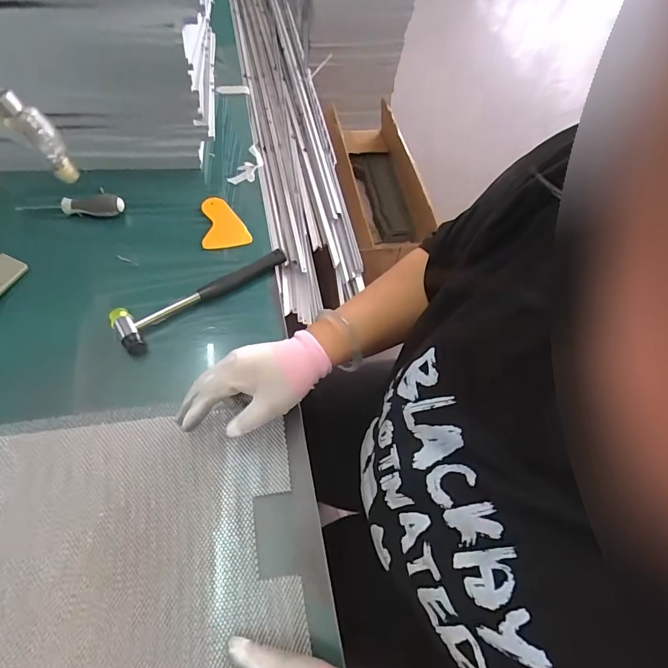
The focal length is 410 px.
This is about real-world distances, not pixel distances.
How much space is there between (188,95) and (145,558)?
577 mm

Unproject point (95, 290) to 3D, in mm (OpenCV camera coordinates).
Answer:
(-488, -89, 795)

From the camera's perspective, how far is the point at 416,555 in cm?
30.2

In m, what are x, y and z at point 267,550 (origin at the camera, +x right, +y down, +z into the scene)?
(-0.083, 0.264, 0.499)

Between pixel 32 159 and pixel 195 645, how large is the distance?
0.690 metres

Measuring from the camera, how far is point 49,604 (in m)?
0.353

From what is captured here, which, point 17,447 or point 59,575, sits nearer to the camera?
point 59,575

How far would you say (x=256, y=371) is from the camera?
0.405 meters

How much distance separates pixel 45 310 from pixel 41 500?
496 mm

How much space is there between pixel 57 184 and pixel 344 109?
1.268m

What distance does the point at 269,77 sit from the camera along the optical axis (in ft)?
3.539

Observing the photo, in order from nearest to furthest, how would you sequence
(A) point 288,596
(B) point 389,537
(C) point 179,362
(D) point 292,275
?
(B) point 389,537 < (A) point 288,596 < (D) point 292,275 < (C) point 179,362

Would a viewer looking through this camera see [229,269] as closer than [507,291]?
No

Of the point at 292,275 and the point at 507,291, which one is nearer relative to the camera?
the point at 507,291

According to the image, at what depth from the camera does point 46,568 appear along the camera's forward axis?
1.210 ft

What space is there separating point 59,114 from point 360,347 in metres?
0.528

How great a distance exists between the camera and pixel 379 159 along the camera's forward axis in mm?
1260

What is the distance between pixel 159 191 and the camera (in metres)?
0.681

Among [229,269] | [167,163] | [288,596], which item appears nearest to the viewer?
[288,596]

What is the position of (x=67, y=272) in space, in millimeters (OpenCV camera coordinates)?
(-513, -119, 742)

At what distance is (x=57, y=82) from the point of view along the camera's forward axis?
498mm

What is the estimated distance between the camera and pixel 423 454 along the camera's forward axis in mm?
309

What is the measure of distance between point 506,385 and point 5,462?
0.484 metres
